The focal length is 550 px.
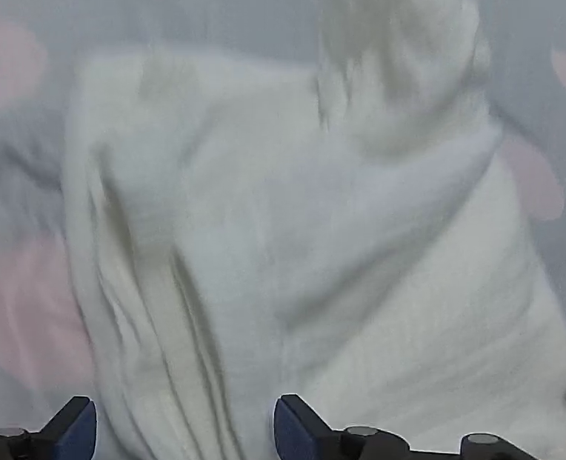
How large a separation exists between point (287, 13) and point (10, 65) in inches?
7.29

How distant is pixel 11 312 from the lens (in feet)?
0.697

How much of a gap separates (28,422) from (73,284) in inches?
2.40

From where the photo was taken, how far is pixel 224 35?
0.324 metres

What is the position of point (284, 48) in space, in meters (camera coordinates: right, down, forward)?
(0.003, -0.115, 0.338)

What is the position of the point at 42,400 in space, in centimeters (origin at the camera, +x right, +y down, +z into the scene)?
(-9.7, 6.9, 20.3)

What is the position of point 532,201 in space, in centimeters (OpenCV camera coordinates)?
(18.1, -2.4, 37.1)

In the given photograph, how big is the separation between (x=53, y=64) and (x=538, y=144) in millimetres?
351

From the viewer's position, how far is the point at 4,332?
208 millimetres

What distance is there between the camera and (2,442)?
8.8 centimetres

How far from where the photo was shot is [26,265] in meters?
0.223

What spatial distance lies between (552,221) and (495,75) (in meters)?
0.129

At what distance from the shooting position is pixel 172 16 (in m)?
0.317

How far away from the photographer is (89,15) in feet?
0.967

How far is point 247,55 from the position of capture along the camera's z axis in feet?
1.061

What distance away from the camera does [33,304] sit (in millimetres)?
218
